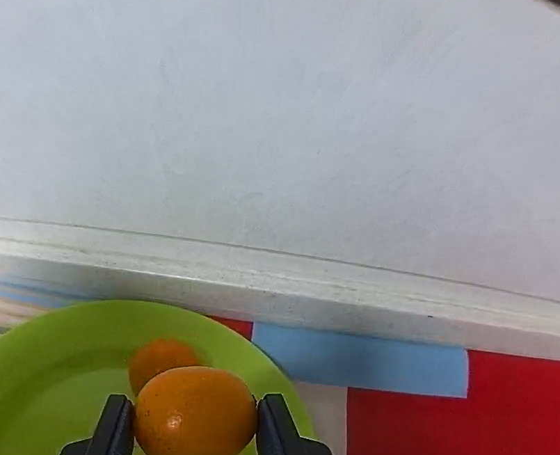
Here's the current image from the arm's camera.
Looking through the camera, the orange near <196, 415> is about 9.9 cm away.
The camera is separated from point <202, 99> by 20.6 cm.
The depth of point <275, 432> is 8.9 cm.
The distance separating point <275, 432> and the orange near <196, 415> is roughly 2.3 cm.
Comparing point <341, 160> with point <355, 333>, the object at greater depth is point <355, 333>.
Measured from the camera, point <21, 40> sits behind point <212, 404> by 7.7 cm.
In this image, the depth of point <186, 216> is roughly 24.9 cm.
Between point <355, 333> and point <212, 404>, the distance is 19.0 cm.
